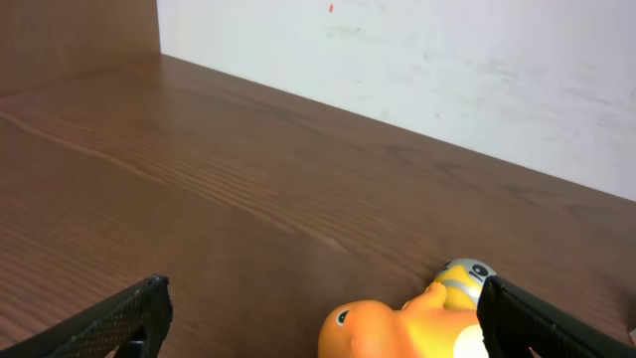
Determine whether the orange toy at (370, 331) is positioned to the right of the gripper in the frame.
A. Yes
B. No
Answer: A
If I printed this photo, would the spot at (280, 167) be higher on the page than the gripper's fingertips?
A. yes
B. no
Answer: A
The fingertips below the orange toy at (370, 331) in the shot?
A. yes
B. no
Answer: B
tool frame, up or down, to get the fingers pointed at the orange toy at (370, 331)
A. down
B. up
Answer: A
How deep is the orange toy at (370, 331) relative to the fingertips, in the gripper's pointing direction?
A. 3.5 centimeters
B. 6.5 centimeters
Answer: B
